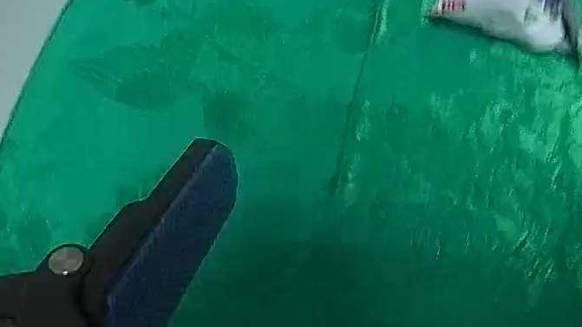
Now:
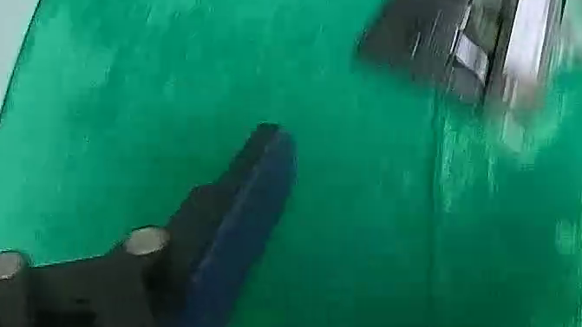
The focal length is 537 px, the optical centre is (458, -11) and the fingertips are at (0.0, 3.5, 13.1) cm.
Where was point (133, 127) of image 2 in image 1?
out of view
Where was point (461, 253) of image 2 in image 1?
[383, 75]
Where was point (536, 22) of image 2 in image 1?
out of view
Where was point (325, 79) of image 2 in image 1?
out of view
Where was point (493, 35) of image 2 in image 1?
out of view
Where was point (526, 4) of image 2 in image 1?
out of view
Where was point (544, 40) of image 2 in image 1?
out of view
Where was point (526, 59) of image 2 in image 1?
out of view
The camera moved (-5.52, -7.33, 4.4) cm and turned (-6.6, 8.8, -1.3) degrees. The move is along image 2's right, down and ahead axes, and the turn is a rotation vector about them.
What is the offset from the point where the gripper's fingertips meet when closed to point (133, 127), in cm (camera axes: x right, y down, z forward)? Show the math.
Match in image 1: out of view, so can't triangulate
Depth by eye ≈ 15.5 cm
Right of the camera ≈ -11.1 cm
Down from the camera ≈ 4.7 cm
From the fingertips = (right, down, depth) − fingertips = (-11.1, 4.7, 15.5) − (0.0, 3.5, 13.1) = (-11.1, 1.2, 2.4) cm
Is that point where the fingertips would close? no
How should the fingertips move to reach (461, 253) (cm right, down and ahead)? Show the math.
Match in image 1: (383, 75)
Lens distortion: too large to triangulate
Depth by eye ≈ 14.4 cm
Right of the camera ≈ 0.1 cm
Down from the camera ≈ 7.8 cm
From the fingertips = (right, down, depth) − fingertips = (0.1, 7.8, 14.4) − (0.0, 3.5, 13.1) = (0.1, 4.3, 1.3) cm
Is that point where the fingertips would close? no
